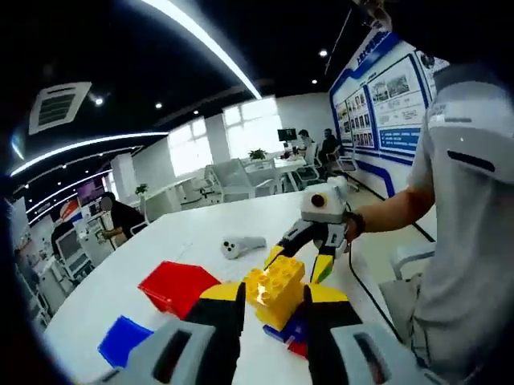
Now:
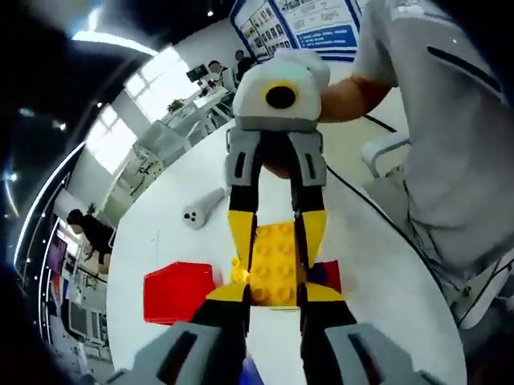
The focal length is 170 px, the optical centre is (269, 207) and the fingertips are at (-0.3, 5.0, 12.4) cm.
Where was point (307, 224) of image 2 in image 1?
[317, 262]
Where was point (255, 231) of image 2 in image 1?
[278, 259]
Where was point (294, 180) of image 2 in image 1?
[322, 245]
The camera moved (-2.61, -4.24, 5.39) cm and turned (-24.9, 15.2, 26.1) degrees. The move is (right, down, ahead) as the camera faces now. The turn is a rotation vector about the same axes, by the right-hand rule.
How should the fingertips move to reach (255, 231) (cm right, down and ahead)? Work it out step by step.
Same point in image 1: (278, 259)
Lens distortion: small
Corrected for the turn = (278, 259) rotated by (24.9, -15.2, -26.1) degrees = (239, 187)
Shift in y = 187 - 231 = -44 px
Pixels from centre = 187 - 207 = -20 px
Depth = (focal length * move down - pixels from centre * move ahead) / shift = (170 * (-4.24) - (-20) * 5.39) / (-44) = (-720.8 - (-107.8)) / (-44) = -613 / (-44) = 13.9 cm
Right of the camera = (x - centre x) * depth / focal length = (255 - 269) * 13.9 / 170 = -1.1 cm
Down from the camera = (y - centre y) * depth / focal length = (231 - 207) * 13.9 / 170 = 2.0 cm
Offset = (right, down, depth) - fingertips = (-1.1, 2.0, 13.9) - (-0.3, 5.0, 12.4) = (-0.8, -3.0, 1.5) cm
Would the fingertips close on that exact spot? no
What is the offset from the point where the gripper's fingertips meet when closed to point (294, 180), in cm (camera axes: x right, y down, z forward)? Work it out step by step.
Same point in image 1: (322, 245)
Lens distortion: too large to triangulate
Depth by eye ~ 15.5 cm
Right of the camera = (x - centre x) * depth / focal length = (294 - 269) * 15.5 / 170 = 2.3 cm
Down from the camera = (y - centre y) * depth / focal length = (180 - 207) * 15.5 / 170 = -2.5 cm
Offset = (right, down, depth) - fingertips = (2.3, -2.5, 15.5) - (-0.3, 5.0, 12.4) = (2.6, -7.5, 3.1) cm
Would the fingertips close on that exact spot? no
